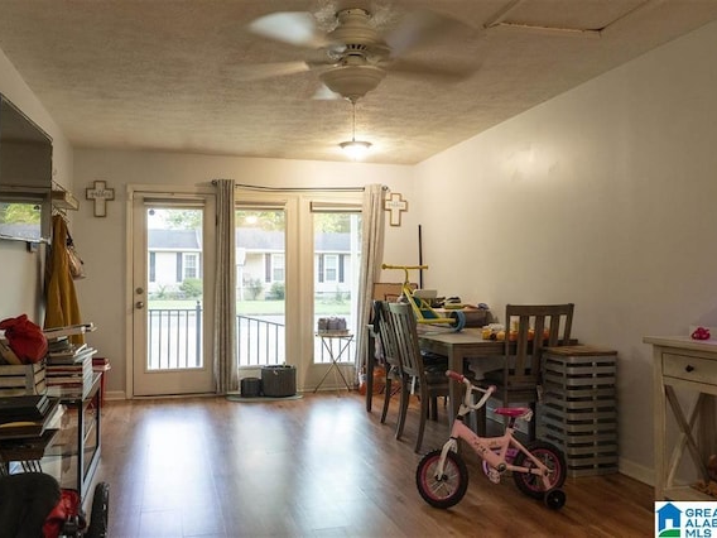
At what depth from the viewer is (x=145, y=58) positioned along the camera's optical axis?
126 inches

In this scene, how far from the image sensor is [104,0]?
2.53m

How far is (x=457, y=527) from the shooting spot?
8.90ft

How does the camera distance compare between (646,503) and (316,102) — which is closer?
(646,503)

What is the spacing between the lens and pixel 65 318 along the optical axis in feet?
13.1

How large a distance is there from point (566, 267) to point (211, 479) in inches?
101

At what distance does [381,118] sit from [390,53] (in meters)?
1.30

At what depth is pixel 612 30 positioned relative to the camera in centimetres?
293

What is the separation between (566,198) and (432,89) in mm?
1143

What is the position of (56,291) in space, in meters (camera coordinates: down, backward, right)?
(0.15, -3.98, -2.05)

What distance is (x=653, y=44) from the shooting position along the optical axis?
125 inches

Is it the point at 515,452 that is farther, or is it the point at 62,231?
the point at 62,231

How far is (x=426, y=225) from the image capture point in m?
6.15

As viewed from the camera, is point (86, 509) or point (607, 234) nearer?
point (86, 509)

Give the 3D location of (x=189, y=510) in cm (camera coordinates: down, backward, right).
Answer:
(117, -285, -81)

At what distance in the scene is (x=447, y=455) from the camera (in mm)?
2942

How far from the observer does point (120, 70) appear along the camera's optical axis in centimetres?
339

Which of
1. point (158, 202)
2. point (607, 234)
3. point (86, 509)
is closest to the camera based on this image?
point (86, 509)

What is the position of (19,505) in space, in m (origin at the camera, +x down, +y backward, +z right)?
(0.67, -1.67, -0.97)

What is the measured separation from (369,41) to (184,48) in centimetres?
98

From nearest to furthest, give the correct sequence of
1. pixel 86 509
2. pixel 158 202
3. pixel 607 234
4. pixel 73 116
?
pixel 86 509 < pixel 607 234 < pixel 73 116 < pixel 158 202

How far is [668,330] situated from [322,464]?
2.08 m

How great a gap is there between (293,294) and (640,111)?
3.62m
